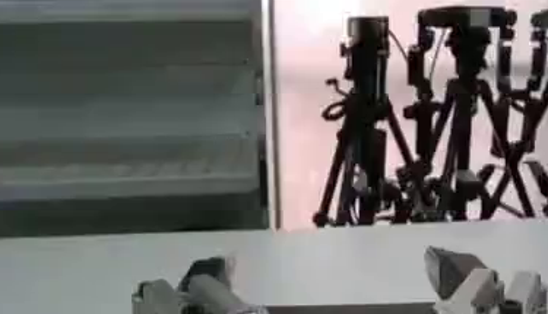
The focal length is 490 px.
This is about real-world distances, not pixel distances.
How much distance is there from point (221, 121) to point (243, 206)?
0.252 m

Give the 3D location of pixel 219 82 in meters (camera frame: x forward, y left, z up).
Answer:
(1.375, 0.147, 0.207)

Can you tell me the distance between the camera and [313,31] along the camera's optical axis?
4.825 feet

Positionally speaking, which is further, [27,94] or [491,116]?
[27,94]

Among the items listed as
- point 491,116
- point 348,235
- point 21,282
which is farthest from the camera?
point 491,116

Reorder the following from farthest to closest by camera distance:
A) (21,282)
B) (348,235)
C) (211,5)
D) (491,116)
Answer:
(491,116), (211,5), (348,235), (21,282)

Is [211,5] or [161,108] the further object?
[161,108]

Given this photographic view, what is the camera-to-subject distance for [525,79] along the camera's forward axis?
4.697 ft

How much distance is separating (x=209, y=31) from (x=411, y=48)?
555mm

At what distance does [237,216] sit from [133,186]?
41.6cm

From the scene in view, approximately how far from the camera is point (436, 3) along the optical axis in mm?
1513

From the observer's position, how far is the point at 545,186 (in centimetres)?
126.7

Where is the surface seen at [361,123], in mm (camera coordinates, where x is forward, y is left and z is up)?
(1144, -211, 80)

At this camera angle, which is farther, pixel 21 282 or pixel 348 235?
pixel 348 235

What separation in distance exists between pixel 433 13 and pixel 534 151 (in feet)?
1.953

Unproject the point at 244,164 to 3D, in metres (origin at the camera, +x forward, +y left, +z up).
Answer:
(1.150, 0.065, -0.017)

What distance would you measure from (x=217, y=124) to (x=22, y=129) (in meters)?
0.539

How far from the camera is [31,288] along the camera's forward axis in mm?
502

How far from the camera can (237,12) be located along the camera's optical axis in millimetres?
988

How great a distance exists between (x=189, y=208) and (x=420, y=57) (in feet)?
2.516

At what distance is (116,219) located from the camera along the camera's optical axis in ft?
4.722

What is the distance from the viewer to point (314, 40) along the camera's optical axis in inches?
57.78

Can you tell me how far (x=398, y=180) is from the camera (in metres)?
1.183
